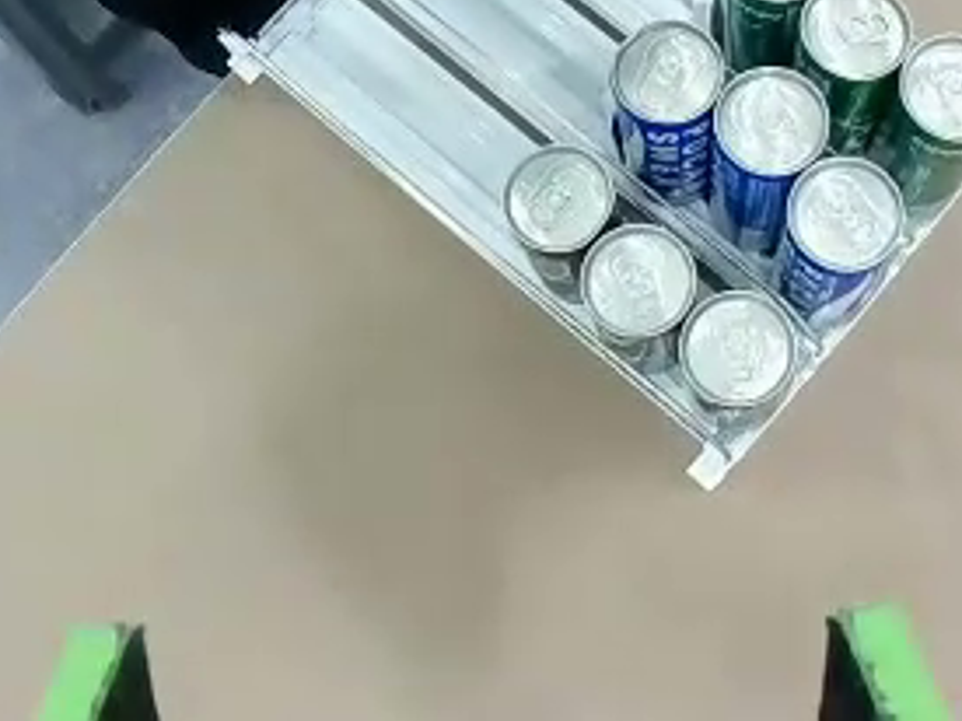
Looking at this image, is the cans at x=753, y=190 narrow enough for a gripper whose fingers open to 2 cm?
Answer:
No
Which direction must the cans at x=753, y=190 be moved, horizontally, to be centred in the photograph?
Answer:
left
